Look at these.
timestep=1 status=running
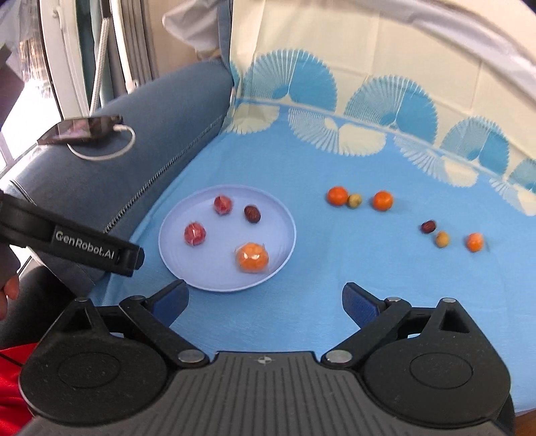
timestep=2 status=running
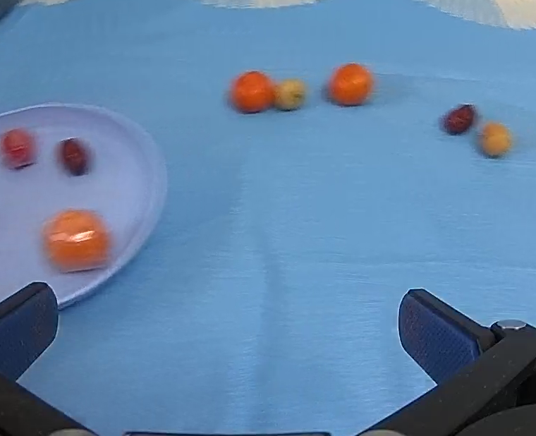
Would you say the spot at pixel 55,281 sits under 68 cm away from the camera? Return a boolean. True
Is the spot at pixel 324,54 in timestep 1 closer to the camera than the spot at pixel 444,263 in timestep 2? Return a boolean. False
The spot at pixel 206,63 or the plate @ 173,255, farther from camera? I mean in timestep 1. The spot at pixel 206,63
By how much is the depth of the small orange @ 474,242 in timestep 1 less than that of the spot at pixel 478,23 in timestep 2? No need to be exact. 20 cm
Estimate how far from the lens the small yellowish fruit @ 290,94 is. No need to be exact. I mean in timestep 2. Roughly 44 cm
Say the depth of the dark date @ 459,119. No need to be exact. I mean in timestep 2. Roughly 42 cm
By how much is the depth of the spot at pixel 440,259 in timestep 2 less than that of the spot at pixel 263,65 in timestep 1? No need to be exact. 24 cm
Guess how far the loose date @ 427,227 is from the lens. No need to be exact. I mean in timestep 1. Roughly 39 cm
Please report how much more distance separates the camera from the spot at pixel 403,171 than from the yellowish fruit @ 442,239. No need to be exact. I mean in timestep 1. Roughly 16 cm
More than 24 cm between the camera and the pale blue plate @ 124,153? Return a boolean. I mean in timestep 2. True
